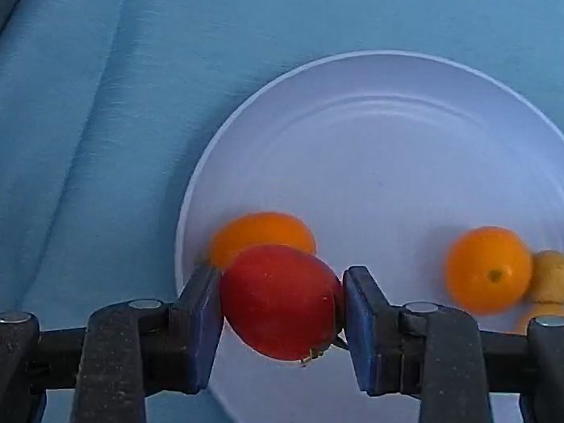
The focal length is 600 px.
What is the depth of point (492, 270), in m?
0.22
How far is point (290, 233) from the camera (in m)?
0.22
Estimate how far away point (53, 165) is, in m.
0.25
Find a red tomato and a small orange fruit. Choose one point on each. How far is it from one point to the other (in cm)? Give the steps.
Red tomato: at (282, 299), depth ≈ 13.2 cm
Small orange fruit: at (488, 263), depth ≈ 22.3 cm
Gap in the image plane ≈ 8.1 cm
Depth gap = 22.3 - 13.2 = 9.1 cm
Straight-line distance = √(gap in the image plane² + depth gap²) = √(8.1² + 9.1²) = 12.2 cm
